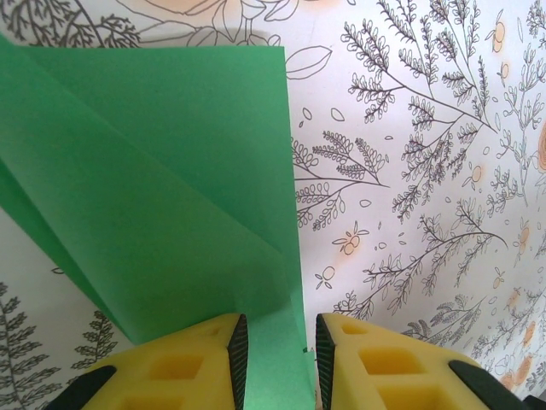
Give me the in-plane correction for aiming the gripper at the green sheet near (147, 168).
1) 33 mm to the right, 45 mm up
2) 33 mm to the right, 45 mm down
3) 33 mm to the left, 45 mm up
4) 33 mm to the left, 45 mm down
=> 3)
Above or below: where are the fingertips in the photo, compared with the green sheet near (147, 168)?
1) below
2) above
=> 1)
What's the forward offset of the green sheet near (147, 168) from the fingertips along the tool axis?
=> 6 mm
